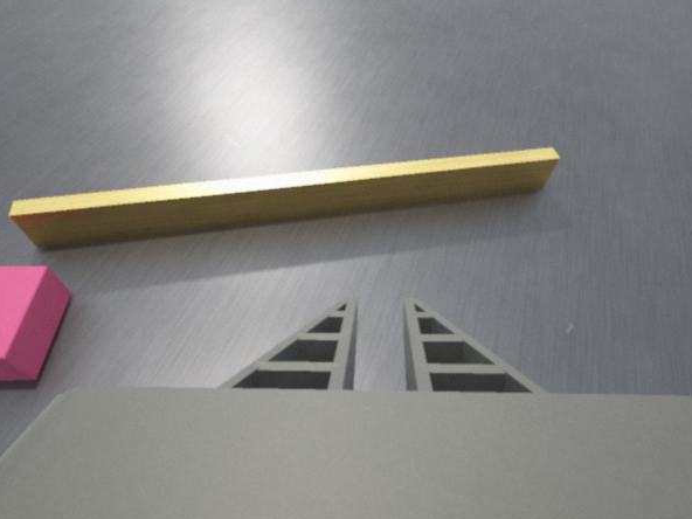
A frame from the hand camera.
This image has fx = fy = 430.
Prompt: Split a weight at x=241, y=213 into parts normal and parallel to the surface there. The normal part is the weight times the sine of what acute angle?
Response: 0 degrees

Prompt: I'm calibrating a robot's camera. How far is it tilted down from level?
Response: 53 degrees

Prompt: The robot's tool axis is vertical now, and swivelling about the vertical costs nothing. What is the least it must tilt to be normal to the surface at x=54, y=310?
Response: 90 degrees

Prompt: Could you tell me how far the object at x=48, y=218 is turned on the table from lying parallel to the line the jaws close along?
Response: 14 degrees

